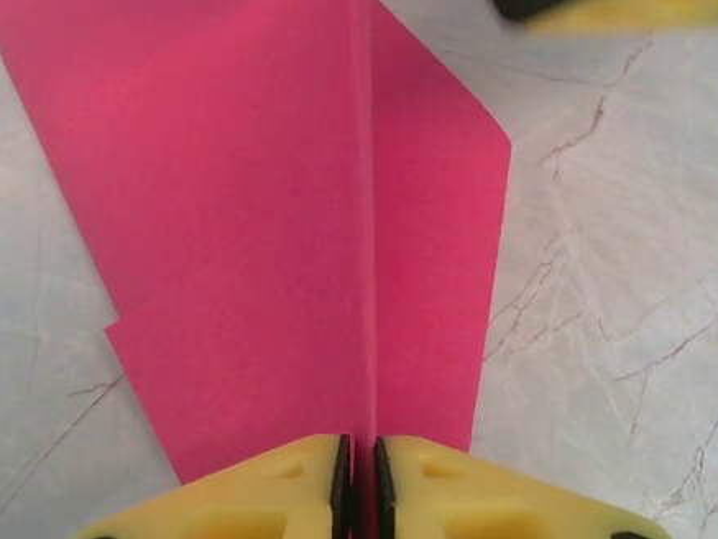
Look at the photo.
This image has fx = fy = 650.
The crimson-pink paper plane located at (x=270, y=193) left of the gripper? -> Yes
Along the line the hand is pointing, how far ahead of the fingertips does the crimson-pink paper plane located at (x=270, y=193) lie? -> Projected onto the approach axis, the distance from the fingertips to the crimson-pink paper plane located at (x=270, y=193) comes to 2.4 inches.
